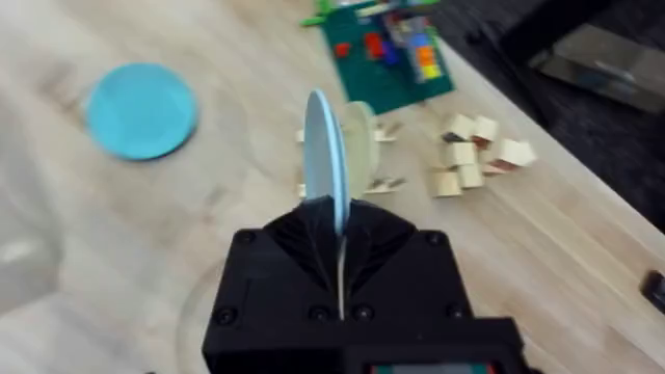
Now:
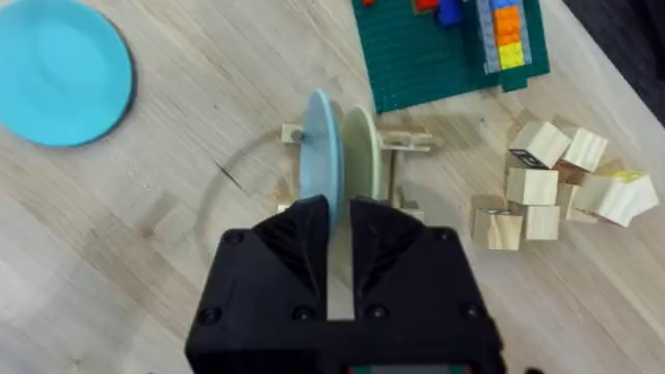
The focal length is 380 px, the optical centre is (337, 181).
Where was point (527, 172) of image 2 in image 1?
[455, 145]
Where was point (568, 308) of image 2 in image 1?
[504, 239]
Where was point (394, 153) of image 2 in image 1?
hidden
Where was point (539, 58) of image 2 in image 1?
[446, 81]
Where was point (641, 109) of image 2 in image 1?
[512, 106]
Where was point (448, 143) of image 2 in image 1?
[404, 136]
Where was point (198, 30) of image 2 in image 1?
[234, 78]
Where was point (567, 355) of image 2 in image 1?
[512, 275]
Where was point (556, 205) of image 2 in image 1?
[476, 163]
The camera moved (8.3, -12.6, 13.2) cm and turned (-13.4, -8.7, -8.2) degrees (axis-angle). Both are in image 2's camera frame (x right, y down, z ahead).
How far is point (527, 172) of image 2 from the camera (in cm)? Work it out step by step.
Same point in image 1: (455, 145)
Lens distortion: small
Corrected for the turn = (455, 145) rotated by (13.4, 8.7, 8.2) degrees = (541, 70)
Shift in y = 70 - 172 = -102 px
Pixels from centre = 70 - 181 = -111 px
Depth = (focal length · move down - pixels from centre · move ahead) / shift = (380 · (-12.6) - (-111) · 13.2) / (-102) = (-4788 - (-1465.2)) / (-102) = -3322.8 / (-102) = 32.6 cm
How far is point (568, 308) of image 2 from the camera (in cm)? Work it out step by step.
Same point in image 1: (504, 239)
Lens distortion: small
Corrected for the turn = (504, 239) rotated by (13.4, 8.7, 8.2) degrees = (570, 180)
Shift in y = 180 - 308 = -128 px
Pixels from centre = 180 - 181 = -1 px
Depth = (focal length · move down - pixels from centre · move ahead) / shift = (380 · (-12.6) - (-1) · 13.2) / (-128) = (-4788 - (-13.2)) / (-128) = -4774.8 / (-128) = 37.3 cm
